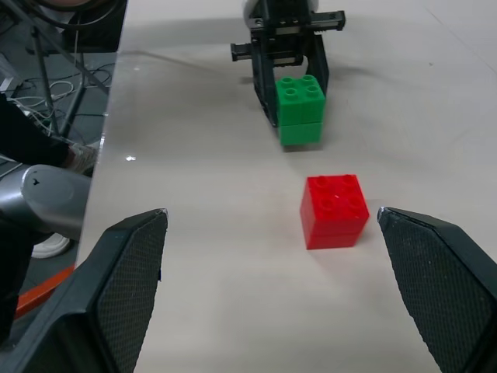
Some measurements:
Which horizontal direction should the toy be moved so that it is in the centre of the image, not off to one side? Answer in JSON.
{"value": "left"}
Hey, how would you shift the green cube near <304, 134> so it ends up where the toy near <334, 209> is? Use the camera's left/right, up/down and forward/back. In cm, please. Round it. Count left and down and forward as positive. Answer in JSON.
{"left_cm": 0, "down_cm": 5, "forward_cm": -6}
